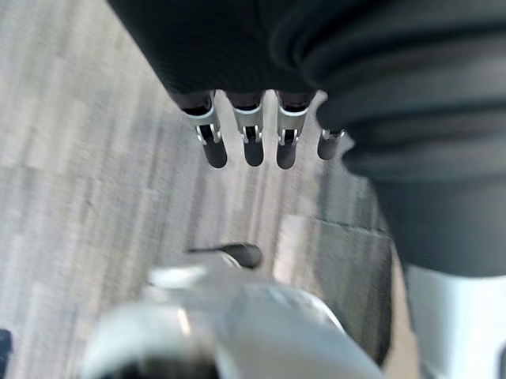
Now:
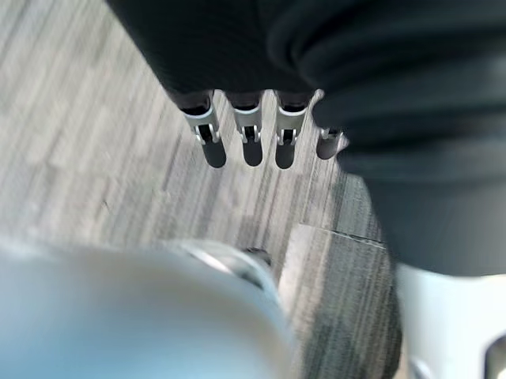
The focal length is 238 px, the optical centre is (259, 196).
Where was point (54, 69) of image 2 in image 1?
[21, 62]
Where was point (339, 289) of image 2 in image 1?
[330, 276]
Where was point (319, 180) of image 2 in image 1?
[306, 170]
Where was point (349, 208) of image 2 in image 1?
[338, 197]
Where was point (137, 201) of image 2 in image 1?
[123, 201]
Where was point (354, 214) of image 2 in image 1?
[343, 202]
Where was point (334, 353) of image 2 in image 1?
hidden
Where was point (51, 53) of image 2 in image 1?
[16, 45]
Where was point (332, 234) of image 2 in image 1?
[321, 223]
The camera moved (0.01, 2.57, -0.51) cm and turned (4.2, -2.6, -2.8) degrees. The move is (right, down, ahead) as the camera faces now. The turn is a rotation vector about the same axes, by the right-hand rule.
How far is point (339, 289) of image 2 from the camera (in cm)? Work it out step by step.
Same point in image 1: (330, 276)
Lens distortion: small
With the camera's turn undone = (330, 276) rotated by (-4.2, 2.6, 2.8) degrees = (340, 301)
Disparity in y = 301 - 289 = 12 px
Pixels from centre = 301 - 196 = 105 px
Depth = (focal length * move down - pixels from centre * move ahead) / disparity = (238 * 2.57 - 105 * (-0.51)) / 12 = (611.66 - (-53.55)) / 12 = 665.21 / 12 = 55.4 cm
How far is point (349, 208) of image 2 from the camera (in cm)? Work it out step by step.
Same point in image 1: (338, 197)
Lens distortion: small
With the camera's turn undone = (338, 197) rotated by (-4.2, 2.6, 2.8) degrees = (350, 219)
Disparity in y = 219 - 208 = 11 px
Pixels from centre = 219 - 196 = 23 px
Depth = (focal length * move down - pixels from centre * move ahead) / disparity = (238 * 2.57 - 23 * (-0.51)) / 11 = (611.66 - (-11.73)) / 11 = 623.39 / 11 = 56.7 cm
